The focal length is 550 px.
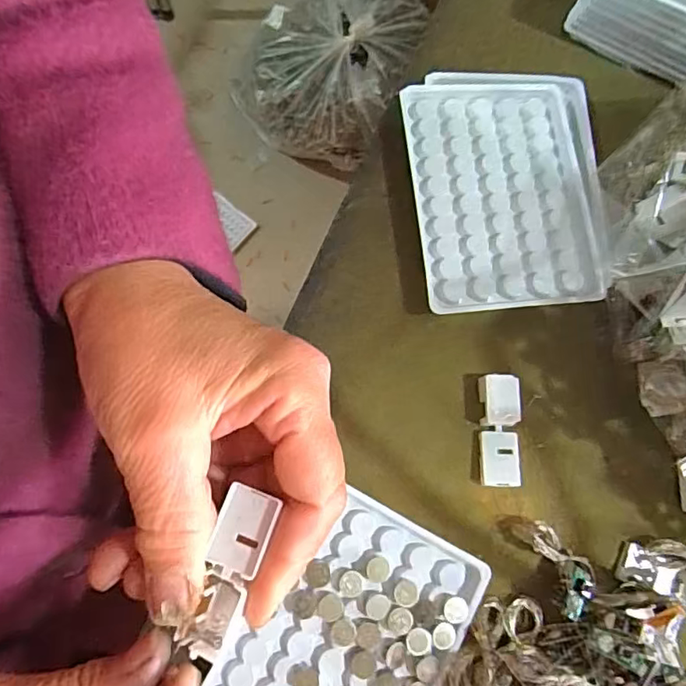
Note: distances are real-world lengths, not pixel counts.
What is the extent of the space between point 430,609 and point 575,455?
0.105 m

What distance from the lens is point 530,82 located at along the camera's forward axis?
0.314 metres

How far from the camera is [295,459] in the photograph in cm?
17.9

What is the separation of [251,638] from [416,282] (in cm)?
18.6

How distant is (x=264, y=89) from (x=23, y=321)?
863 millimetres

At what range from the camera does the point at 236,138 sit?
110.5 centimetres

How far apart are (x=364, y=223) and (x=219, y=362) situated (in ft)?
0.492

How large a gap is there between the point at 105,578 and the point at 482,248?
22.6cm

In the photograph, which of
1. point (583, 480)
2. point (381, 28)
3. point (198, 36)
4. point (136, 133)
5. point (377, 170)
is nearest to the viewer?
point (136, 133)

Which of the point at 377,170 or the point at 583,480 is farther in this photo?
the point at 377,170

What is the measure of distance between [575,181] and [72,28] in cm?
25.1

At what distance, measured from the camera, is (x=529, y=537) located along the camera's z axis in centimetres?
26.6

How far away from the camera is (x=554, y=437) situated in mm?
278

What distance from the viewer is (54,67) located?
7.94 inches

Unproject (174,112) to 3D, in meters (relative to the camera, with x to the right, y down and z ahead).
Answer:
(-0.069, -0.095, 0.228)

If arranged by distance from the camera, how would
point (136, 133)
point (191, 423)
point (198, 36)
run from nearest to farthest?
1. point (191, 423)
2. point (136, 133)
3. point (198, 36)

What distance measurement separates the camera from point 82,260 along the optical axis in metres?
0.182

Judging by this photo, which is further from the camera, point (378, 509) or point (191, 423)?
point (378, 509)

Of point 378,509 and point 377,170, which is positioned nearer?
point 378,509

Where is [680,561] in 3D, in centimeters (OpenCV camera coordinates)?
(16.2, 10.5, 26.2)

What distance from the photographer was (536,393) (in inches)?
11.14

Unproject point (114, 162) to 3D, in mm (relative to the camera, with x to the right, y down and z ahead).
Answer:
(-80, -63, 195)

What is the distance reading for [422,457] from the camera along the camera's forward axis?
27.2 centimetres
